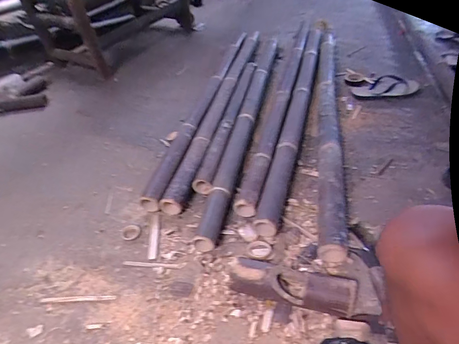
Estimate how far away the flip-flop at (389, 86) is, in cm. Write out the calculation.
Opposite edges: (349, 87), (419, 84)
True span ≈ 30.5 cm
Span in pixels = √((419 − 349)² + (87 − 84)²) = 70 px
Focal length ≈ 320 px
Depth = focal length × true span / span in pixels = 320 × 30.5 / 70 = 139.4 cm
